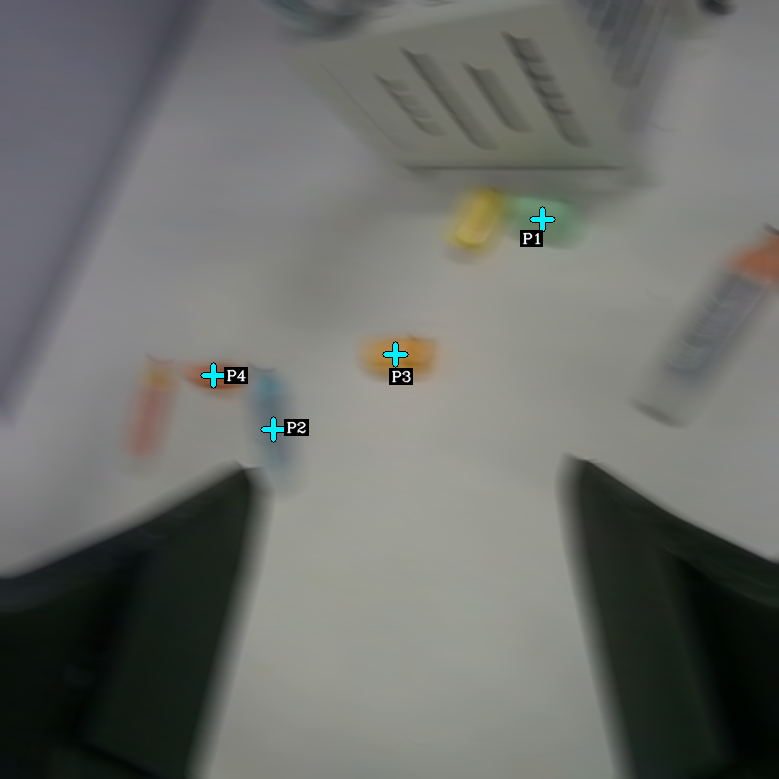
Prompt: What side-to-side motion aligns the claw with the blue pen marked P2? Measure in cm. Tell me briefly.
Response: Looks like 10.5 cm left.

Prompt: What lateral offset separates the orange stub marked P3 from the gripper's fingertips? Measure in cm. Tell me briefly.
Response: Estimate: 1.8 cm left.

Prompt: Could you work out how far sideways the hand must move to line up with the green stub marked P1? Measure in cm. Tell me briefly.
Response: Best guess: 6.8 cm right.

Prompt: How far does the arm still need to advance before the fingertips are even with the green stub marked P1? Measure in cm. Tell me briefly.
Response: Something like 23.0 cm.

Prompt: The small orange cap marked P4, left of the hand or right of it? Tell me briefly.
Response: That's left.

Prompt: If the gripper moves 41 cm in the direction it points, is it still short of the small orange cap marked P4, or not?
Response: no

